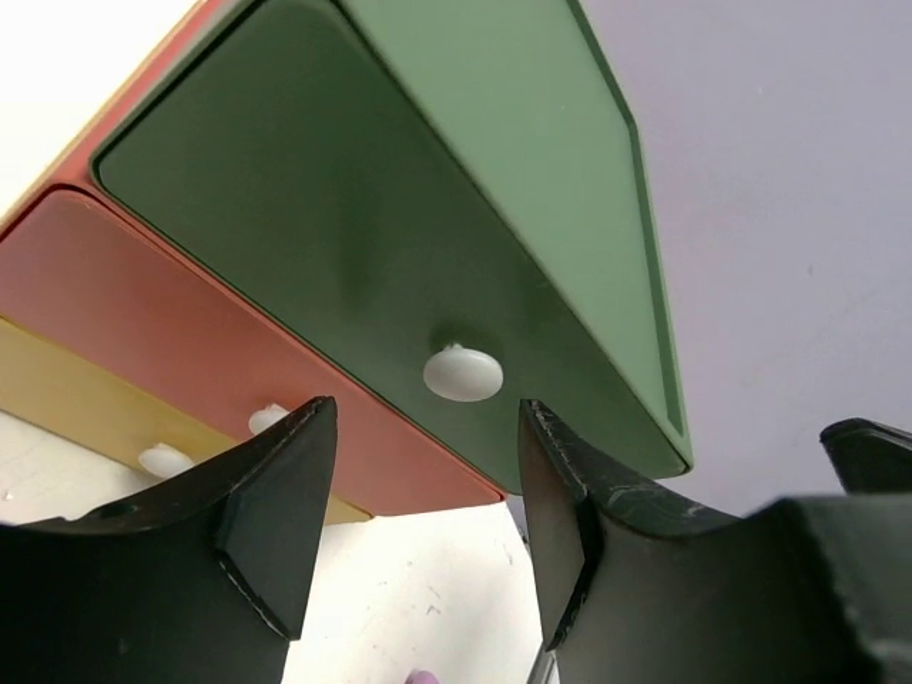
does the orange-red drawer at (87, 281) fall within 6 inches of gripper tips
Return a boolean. true
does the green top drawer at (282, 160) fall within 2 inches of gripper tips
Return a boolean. false
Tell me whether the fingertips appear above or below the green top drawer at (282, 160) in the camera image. below
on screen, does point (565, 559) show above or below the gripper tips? below
